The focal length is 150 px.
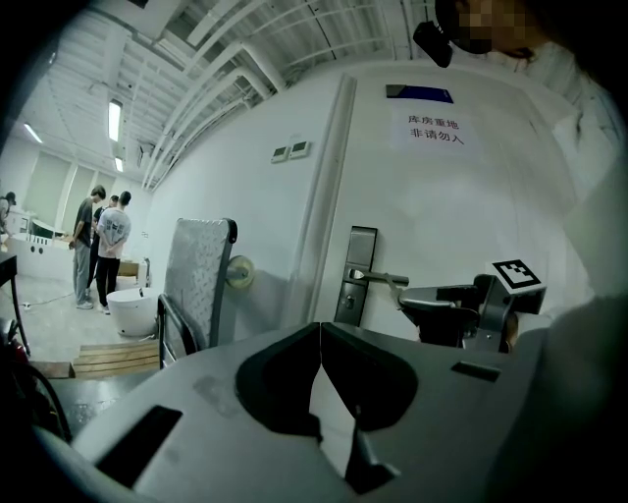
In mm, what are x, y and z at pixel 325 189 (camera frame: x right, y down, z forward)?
(30, -204, 459)

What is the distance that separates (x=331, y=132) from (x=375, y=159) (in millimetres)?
235

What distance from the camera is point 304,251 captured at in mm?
461

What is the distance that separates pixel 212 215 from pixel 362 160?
879mm

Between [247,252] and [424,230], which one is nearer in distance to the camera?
[424,230]

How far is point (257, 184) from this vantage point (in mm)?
640

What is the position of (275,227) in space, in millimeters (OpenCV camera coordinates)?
(-155, -93, 547)

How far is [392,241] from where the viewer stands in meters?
0.356

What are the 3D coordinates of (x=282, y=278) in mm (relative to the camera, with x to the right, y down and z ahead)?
(-118, 93, 500)

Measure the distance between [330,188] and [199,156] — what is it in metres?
1.693

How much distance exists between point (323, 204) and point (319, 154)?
0.217 meters

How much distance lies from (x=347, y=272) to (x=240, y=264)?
0.372 meters

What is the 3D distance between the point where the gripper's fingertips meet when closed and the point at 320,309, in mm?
318

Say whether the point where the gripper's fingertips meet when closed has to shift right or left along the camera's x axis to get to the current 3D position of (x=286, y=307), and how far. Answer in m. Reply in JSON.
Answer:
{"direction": "left", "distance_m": 0.107}

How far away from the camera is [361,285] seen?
1.192 ft

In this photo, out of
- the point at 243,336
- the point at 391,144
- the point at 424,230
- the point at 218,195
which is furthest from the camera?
the point at 218,195

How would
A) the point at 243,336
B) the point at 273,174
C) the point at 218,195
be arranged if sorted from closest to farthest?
the point at 243,336 → the point at 273,174 → the point at 218,195

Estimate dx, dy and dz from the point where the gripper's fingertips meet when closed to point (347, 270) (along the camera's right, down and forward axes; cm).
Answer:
(7.5, -0.4, 27.1)

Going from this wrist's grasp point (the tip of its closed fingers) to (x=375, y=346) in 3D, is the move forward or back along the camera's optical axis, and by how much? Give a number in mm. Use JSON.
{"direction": "back", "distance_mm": 45}

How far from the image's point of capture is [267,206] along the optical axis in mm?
585

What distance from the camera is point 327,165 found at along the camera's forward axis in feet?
1.538

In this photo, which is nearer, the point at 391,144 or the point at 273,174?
the point at 391,144

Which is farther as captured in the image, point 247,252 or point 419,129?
point 247,252

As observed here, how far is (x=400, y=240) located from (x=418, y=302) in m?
0.224

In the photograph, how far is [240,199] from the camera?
68.0 cm

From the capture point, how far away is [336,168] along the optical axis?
1.489 ft

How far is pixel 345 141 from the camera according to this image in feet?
1.489
